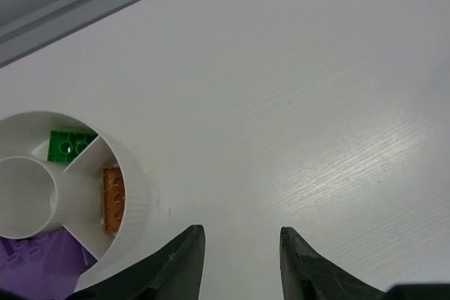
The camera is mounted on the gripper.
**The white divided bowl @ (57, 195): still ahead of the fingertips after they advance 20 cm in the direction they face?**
Nope.

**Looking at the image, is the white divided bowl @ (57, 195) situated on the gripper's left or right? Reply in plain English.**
For the white divided bowl @ (57, 195), it's left.

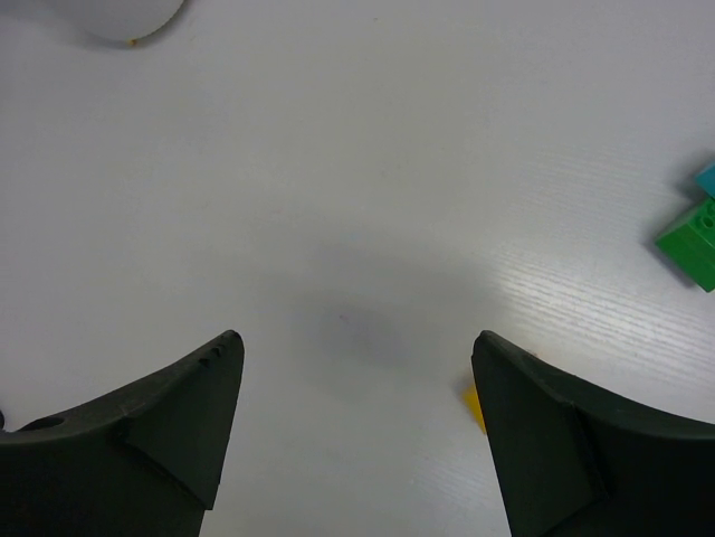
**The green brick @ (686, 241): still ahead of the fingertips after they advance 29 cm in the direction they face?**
Nope.

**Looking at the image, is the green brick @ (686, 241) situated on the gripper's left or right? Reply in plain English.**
For the green brick @ (686, 241), it's right.

